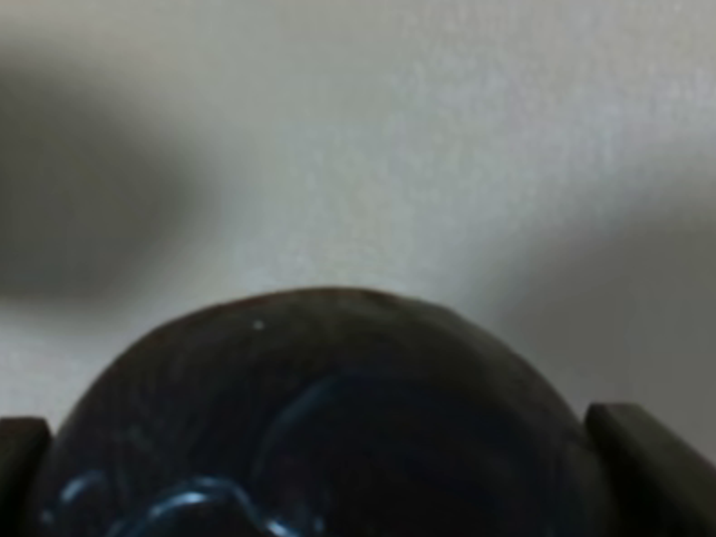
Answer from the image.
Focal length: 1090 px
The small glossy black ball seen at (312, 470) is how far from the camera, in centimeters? about 8.5 cm
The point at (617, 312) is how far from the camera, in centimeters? about 21.0 cm
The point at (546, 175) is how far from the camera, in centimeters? about 20.2 cm
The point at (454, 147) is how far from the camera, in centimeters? about 20.1 cm
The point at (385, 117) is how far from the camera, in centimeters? about 19.9 cm
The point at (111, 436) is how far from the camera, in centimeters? about 9.1 cm
